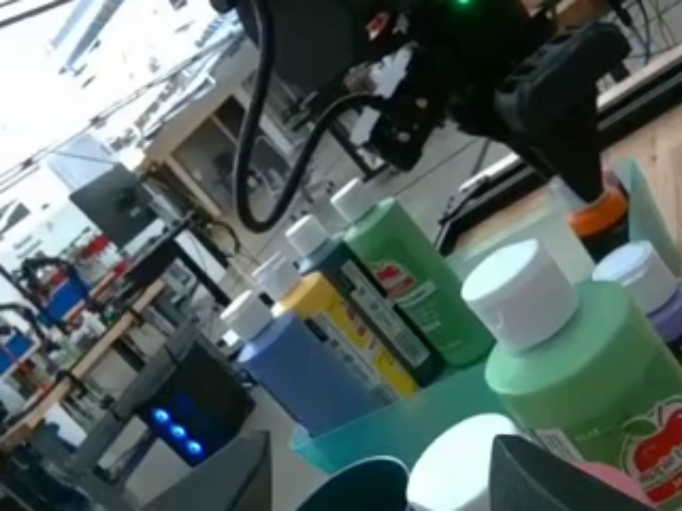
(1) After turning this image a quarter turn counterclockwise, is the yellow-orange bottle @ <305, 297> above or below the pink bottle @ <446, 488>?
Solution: Below.
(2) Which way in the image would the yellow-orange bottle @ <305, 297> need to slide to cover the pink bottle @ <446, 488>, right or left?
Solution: Right.
